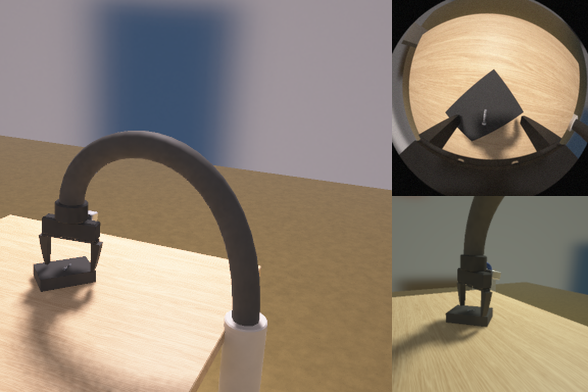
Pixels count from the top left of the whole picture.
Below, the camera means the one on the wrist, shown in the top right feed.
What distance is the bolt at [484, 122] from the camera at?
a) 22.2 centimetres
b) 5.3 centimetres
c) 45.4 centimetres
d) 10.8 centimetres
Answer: d
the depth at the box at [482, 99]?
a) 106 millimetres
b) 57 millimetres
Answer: a
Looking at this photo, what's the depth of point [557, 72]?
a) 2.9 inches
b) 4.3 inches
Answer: b
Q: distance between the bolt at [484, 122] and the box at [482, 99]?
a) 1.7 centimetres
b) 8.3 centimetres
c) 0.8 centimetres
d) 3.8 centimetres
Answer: d
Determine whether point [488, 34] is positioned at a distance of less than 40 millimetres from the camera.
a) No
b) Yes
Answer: a
